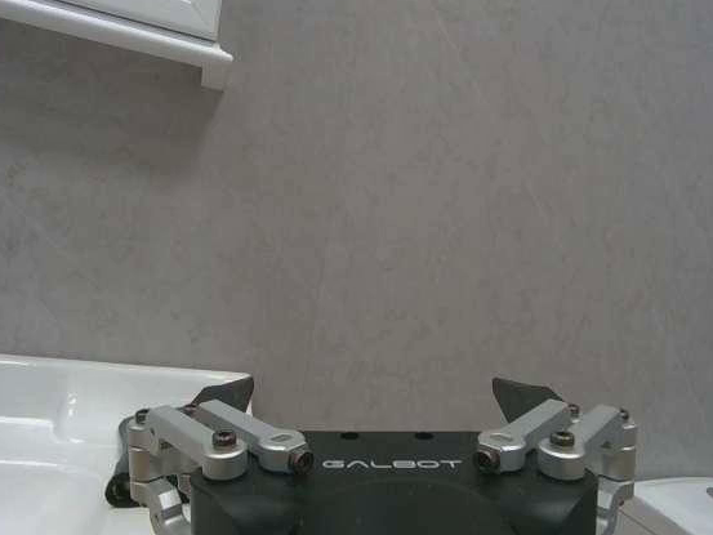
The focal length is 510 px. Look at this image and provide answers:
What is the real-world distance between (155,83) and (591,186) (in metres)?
0.666

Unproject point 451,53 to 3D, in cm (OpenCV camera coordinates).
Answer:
(13.6, -30.7, 71.5)

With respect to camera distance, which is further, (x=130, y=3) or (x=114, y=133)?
(x=114, y=133)

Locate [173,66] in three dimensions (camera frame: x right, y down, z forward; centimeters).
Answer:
(-22.5, -24.8, 60.7)

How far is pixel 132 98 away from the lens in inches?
23.50

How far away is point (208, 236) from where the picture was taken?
2.110 ft

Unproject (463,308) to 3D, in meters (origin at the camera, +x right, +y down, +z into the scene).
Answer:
(0.163, 0.063, 0.765)

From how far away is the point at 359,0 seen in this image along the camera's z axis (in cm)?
66.7

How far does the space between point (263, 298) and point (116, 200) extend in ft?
0.723

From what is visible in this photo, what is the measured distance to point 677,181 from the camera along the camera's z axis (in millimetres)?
864

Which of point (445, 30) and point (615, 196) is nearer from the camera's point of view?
point (445, 30)

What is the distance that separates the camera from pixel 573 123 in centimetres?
78.9

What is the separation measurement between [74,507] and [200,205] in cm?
36.0

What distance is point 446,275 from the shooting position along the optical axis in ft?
2.460

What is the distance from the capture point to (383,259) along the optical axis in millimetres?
718

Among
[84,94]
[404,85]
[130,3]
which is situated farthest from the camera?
[404,85]

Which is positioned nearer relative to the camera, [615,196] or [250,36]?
[250,36]

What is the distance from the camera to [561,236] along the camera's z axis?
2.632 ft

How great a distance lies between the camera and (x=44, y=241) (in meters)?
0.586

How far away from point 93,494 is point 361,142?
0.521 meters

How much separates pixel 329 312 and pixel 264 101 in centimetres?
29.7

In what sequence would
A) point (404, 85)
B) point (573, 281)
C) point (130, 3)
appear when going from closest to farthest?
1. point (130, 3)
2. point (404, 85)
3. point (573, 281)

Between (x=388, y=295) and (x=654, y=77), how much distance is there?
22.87 inches
